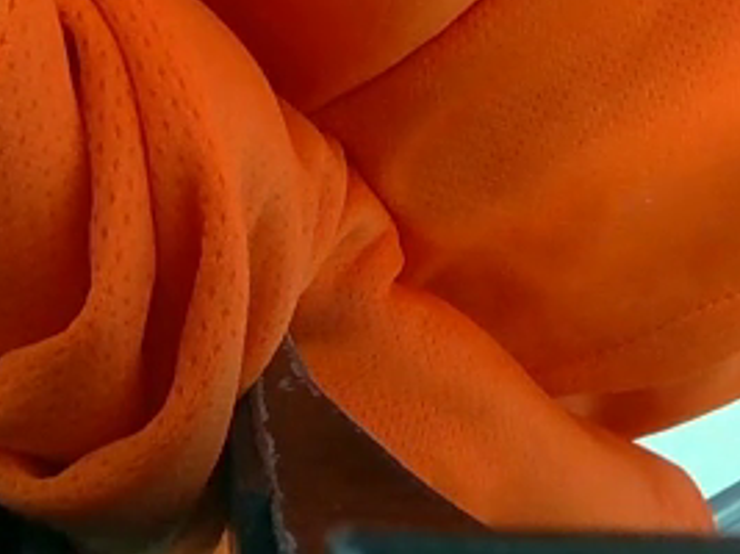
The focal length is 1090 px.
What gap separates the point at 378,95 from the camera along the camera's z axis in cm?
14.1

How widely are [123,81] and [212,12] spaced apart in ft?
0.075

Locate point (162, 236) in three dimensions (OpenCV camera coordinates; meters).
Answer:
(-0.018, -0.004, 0.095)

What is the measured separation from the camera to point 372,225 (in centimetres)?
15.3

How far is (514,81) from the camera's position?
0.482ft

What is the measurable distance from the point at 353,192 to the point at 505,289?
45mm

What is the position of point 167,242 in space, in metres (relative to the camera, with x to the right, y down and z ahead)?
(-0.018, -0.003, 0.095)

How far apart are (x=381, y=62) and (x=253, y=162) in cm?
3.6

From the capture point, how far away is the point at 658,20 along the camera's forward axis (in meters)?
0.150

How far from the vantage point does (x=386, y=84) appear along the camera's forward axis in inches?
5.51

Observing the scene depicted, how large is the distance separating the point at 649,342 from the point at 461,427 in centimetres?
5.4

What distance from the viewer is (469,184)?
158 mm

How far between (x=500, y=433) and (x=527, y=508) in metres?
0.015

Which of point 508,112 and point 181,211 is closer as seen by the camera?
point 181,211

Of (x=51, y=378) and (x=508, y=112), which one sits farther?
(x=508, y=112)

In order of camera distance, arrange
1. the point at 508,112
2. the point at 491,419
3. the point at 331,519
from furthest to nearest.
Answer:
the point at 491,419
the point at 508,112
the point at 331,519

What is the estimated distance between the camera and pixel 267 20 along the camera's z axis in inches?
4.86

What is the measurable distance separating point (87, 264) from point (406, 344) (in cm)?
7.7

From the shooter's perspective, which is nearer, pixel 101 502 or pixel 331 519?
pixel 331 519

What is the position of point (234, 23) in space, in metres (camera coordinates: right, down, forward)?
(-0.016, -0.029, 0.122)

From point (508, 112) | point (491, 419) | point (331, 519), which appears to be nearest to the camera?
point (331, 519)

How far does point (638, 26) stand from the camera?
0.488 ft

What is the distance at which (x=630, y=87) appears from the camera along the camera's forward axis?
0.156 metres
